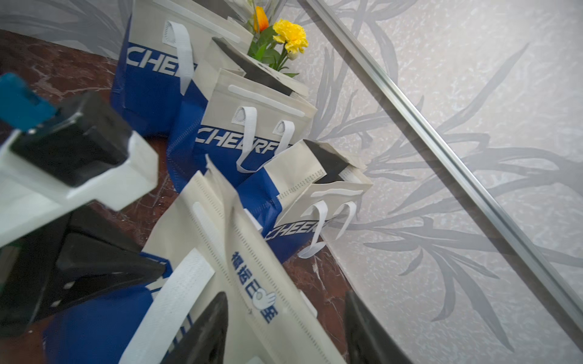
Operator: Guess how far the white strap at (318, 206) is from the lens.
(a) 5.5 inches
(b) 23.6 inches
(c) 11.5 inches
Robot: c
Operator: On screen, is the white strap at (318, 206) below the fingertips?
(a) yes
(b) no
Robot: b
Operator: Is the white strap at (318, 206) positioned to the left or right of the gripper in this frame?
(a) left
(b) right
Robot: b
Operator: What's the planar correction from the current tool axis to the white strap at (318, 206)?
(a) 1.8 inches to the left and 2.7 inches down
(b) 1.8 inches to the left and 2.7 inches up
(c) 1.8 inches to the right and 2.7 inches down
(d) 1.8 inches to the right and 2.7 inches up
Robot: c
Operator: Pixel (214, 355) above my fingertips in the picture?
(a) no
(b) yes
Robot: a
